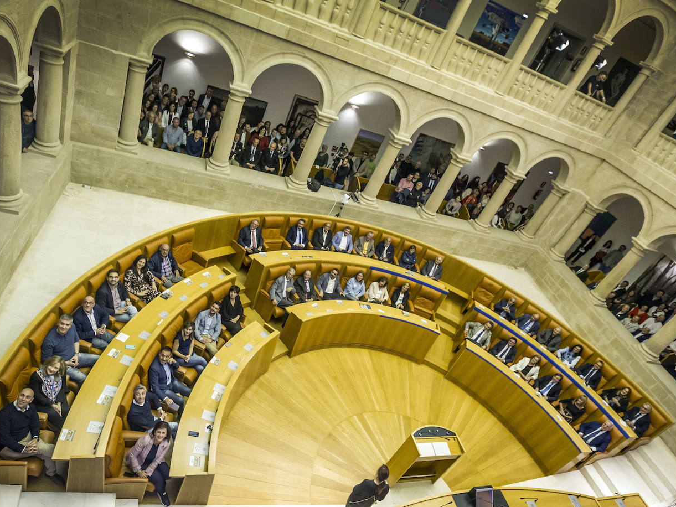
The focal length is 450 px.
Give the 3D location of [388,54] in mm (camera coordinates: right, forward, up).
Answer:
(1153, 10168, 4516)

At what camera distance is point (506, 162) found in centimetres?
1573

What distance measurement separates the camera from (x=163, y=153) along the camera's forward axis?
10103mm

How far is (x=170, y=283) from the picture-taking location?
740cm

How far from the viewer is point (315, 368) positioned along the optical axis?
8.16 metres

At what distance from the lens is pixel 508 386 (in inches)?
332

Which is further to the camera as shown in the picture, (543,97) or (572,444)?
(543,97)

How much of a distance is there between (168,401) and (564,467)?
6.58m

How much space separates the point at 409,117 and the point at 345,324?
563cm

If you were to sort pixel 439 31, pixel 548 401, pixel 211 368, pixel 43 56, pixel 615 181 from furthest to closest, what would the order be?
pixel 615 181 > pixel 439 31 > pixel 548 401 > pixel 43 56 > pixel 211 368

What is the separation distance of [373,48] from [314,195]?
367 cm

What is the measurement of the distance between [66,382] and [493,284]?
30.7ft

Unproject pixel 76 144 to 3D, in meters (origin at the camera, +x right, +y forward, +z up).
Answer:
(-5.26, 8.89, 2.20)

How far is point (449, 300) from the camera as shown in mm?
11369

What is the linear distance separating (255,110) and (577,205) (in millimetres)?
9910

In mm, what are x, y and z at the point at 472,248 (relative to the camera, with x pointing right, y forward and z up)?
(4090, 13695, 160)

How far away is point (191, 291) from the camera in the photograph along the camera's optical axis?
690 cm

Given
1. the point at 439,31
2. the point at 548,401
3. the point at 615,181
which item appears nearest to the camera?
the point at 548,401

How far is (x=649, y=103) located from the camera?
12115mm

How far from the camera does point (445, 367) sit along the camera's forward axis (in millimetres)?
9262

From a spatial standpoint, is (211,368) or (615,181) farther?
(615,181)

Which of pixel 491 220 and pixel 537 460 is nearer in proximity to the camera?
pixel 537 460

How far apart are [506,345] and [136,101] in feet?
29.9
